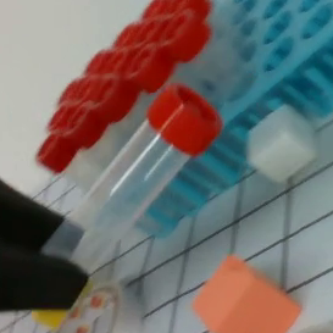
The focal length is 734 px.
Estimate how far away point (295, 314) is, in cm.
36.9
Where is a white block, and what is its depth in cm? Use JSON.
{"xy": [283, 143], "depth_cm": 42.9}
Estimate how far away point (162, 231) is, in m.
0.513
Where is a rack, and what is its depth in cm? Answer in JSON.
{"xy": [310, 28], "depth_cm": 43.9}
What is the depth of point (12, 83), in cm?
75.7
